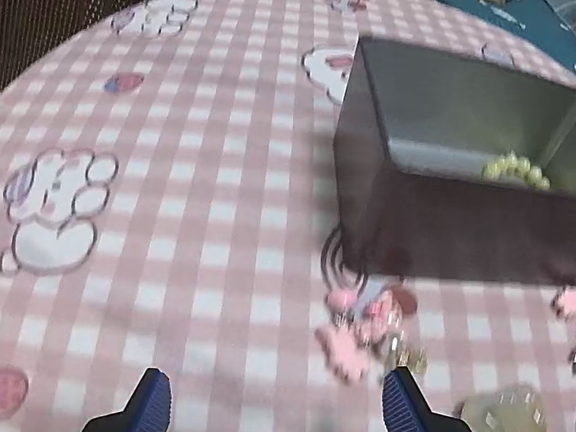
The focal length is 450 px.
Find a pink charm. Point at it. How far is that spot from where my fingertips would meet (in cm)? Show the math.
Where the fingertips would meet: at (279, 381), depth ≈ 13.1 cm
Pink charm: at (348, 359), depth ≈ 17.4 cm
Forward = object depth − fingertip depth = 17.4 − 13.1 = 4.3 cm
Right of the fingertips ≈ 2.7 cm
Down from the fingertips ≈ 0.3 cm
Straight-line distance = √(forward² + right² + down²) = √(4.3² + 2.7² + 0.3²) = 5.1 cm
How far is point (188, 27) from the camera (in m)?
0.312
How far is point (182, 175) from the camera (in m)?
0.224
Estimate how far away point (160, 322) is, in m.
0.179
